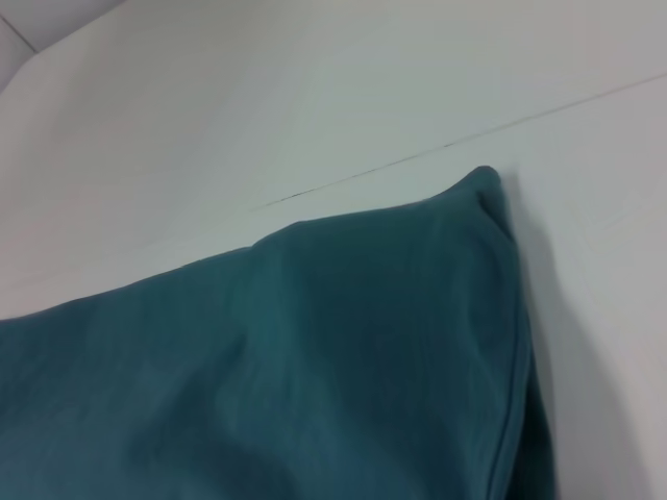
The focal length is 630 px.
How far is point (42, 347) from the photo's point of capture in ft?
1.51

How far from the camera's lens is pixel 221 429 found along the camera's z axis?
0.31 m

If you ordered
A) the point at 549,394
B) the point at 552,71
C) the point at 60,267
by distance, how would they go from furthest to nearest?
the point at 60,267
the point at 552,71
the point at 549,394

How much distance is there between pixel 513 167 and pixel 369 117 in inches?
5.37

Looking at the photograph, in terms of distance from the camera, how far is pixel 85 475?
1.142ft

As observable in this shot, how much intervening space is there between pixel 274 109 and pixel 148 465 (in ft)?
1.01

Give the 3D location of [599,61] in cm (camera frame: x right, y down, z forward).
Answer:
(14.6, -10.7, 35.7)

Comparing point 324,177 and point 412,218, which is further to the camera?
point 324,177

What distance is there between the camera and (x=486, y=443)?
241mm

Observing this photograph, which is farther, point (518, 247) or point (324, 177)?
point (324, 177)

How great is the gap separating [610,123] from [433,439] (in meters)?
0.19

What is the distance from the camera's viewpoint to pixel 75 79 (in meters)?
0.89

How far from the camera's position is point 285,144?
0.48 metres

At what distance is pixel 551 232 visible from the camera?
300 millimetres

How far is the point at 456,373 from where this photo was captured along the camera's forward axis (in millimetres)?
264

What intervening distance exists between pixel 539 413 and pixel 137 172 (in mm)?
455

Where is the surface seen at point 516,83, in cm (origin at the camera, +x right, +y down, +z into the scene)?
(10.6, -10.2, 38.3)

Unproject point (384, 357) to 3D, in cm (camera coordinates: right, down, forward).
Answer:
(2.0, 4.7, 28.2)

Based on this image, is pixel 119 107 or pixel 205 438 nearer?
pixel 205 438

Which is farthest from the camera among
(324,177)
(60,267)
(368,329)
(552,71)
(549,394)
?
(60,267)

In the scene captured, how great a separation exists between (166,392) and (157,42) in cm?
57.6

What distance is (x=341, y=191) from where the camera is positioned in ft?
1.34

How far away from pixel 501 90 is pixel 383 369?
7.92 inches
